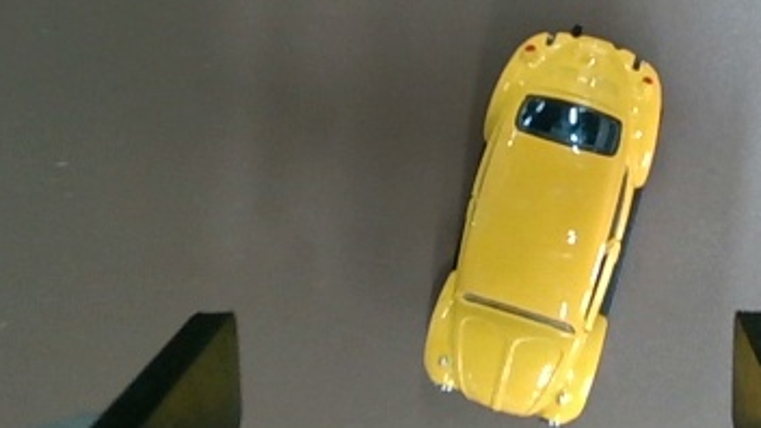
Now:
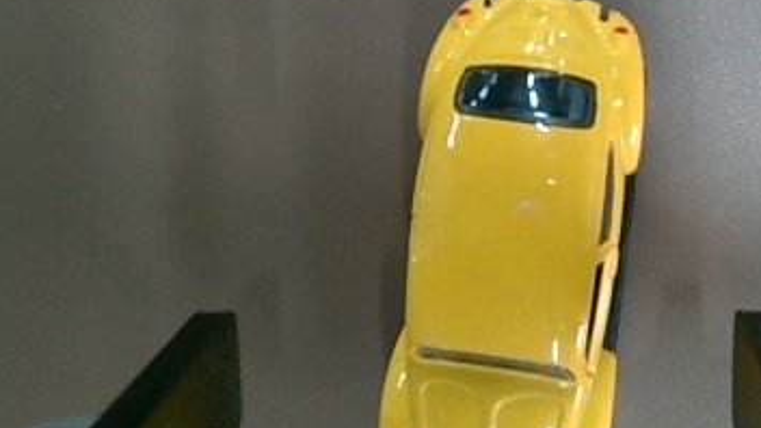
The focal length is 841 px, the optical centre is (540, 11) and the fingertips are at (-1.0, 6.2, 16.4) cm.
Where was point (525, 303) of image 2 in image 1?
[545, 274]
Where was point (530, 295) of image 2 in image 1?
[550, 269]
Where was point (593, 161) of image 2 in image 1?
[611, 179]
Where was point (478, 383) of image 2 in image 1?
[504, 325]
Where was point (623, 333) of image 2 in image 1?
[616, 305]
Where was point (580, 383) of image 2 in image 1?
[578, 336]
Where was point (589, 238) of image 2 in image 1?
[600, 236]
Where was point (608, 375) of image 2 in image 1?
[600, 333]
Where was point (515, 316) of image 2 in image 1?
[537, 282]
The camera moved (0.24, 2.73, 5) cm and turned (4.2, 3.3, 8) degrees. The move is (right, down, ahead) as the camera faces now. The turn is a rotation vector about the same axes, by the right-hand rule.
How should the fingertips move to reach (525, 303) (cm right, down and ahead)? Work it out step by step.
Match in image 1: (545, 274)
Lens distortion: small
With the camera's turn undone = (545, 274) rotated by (-4.2, -3.3, -8) degrees = (538, 343)
Disparity in y = 343 − 303 = 40 px
Pixels from centre = 343 − 11 = 332 px
Depth = (focal length × move down − pixels from centre × move ahead) ÷ disparity = (841 × 2.73 − 332 × 5) ÷ 40 = (2295.93 − 1660) ÷ 40 = 635.93 ÷ 40 = 15.9 cm
Right of the camera = (x − centre x) × depth ÷ focal length = (525 − 540) × 15.9 ÷ 841 = -0.3 cm
Down from the camera = (y − centre y) × depth ÷ focal length = (303 − 11) × 15.9 ÷ 841 = 5.5 cm
Offset = (right, down, depth) − fingertips = (-0.3, 5.5, 15.9) − (-1.0, 6.2, 16.4) = (0.7, -0.7, -0.5) cm
Between the fingers? yes
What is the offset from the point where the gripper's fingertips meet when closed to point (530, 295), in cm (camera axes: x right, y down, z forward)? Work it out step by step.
Match in image 1: (550, 269)
Lens distortion: small
With the camera's turn undone = (550, 269) rotated by (-4.2, -3.3, -8) degrees = (542, 337)
Disparity in y = 337 − 295 = 42 px
Pixels from centre = 337 − 11 = 326 px
Depth = (focal length × move down − pixels from centre × move ahead) ÷ disparity = (841 × 2.73 − 326 × 5) ÷ 42 = (2295.93 − 1630) ÷ 42 = 665.93 ÷ 42 = 15.9 cm
Right of the camera = (x − centre x) × depth ÷ focal length = (530 − 540) × 15.9 ÷ 841 = -0.2 cm
Down from the camera = (y − centre y) × depth ÷ focal length = (295 − 11) × 15.9 ÷ 841 = 5.4 cm
Offset = (right, down, depth) − fingertips = (-0.2, 5.4, 15.9) − (-1.0, 6.2, 16.4) = (0.8, -0.8, -0.5) cm
Between the fingers? yes
